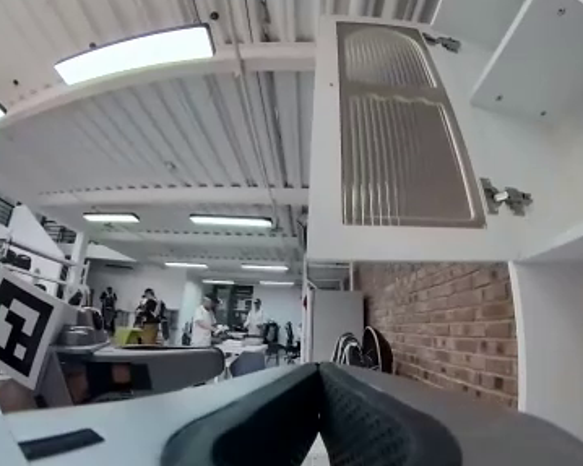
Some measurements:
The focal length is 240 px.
**How far away does the point at x=205, y=362 sit from the point where this was shot? Roughly is fine. Write numbers in words.**
Seventeen centimetres.

**Figure out whether the point at x=260, y=60 or the point at x=359, y=171 is nearer the camera.**
The point at x=359, y=171.

**In this picture, how far from the camera is the point at x=260, y=127? Roughly is fine. Write numbers in words.**
Two hundred twenty-eight centimetres.

